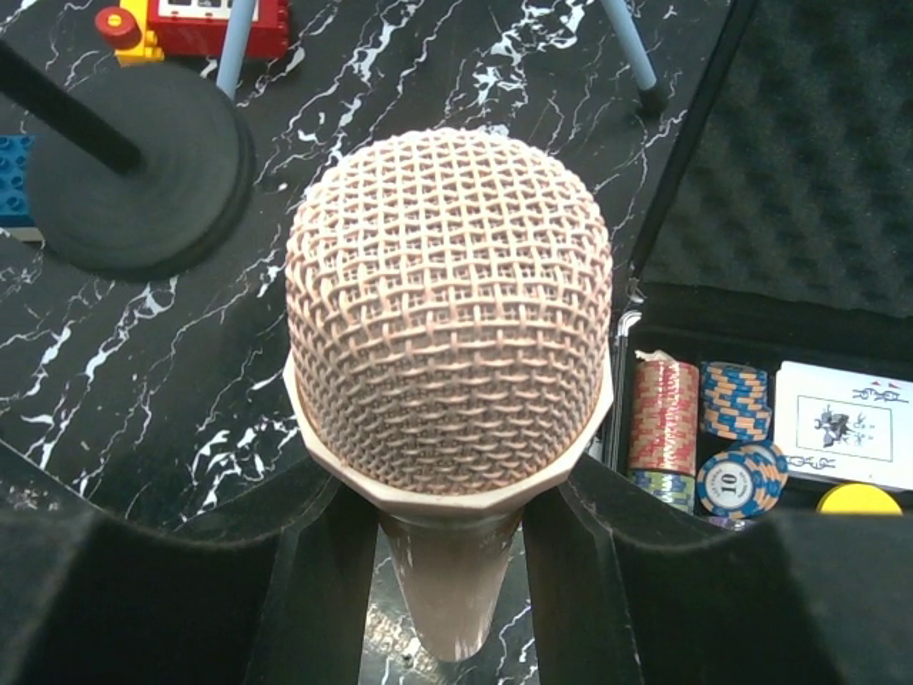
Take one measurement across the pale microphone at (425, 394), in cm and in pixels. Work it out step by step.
Actual span ≈ 4.9 cm
Opposite edges: (290, 396), (611, 392)
Span in the image = √((611 − 290)² + (396 − 392)²) = 321 px
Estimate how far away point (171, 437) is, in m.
0.376
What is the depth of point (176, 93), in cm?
29.4
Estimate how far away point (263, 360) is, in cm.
39.1
